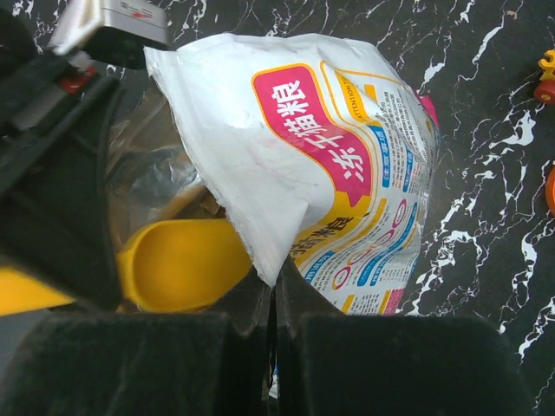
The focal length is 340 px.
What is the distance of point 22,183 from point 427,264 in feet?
1.314

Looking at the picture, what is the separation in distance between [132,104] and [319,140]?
0.358 metres

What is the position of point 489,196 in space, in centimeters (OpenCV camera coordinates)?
(24.9, -1.8, 39.6)

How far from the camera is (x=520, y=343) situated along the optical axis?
1.329ft

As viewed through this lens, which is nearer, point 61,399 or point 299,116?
point 61,399

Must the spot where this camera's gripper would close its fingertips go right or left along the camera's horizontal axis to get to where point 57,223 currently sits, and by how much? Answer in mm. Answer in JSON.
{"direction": "left", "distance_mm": 100}

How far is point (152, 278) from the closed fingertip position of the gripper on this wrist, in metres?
0.086

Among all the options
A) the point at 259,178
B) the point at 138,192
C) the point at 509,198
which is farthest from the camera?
the point at 509,198

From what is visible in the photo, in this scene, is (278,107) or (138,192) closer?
(278,107)

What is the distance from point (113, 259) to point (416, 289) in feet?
1.164

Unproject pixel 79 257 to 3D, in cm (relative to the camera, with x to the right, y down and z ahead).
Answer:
(-9.6, 2.2, 16.3)

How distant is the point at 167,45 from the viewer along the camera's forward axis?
0.207 metres

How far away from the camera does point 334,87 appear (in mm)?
171

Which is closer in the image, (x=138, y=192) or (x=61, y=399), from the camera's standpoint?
(x=61, y=399)

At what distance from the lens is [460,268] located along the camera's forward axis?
1.330ft

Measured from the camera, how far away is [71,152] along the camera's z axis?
0.527ft

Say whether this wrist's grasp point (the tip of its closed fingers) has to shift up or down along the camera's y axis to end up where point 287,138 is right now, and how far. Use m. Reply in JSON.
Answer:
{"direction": "up", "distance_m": 0.052}

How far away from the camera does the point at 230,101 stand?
0.154 m

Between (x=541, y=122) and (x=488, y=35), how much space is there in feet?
0.385

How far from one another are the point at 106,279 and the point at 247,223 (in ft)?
0.323

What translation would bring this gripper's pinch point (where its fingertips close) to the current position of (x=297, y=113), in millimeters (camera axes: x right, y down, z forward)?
(11, -66, 12)

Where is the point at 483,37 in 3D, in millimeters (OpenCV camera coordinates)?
(235, -199, 385)

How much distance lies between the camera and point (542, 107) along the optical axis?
0.384m

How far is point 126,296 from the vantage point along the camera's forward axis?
0.607 feet

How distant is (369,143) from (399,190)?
0.031 meters

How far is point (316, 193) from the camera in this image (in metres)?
0.141

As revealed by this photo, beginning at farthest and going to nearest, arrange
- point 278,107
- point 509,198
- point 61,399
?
point 509,198
point 278,107
point 61,399
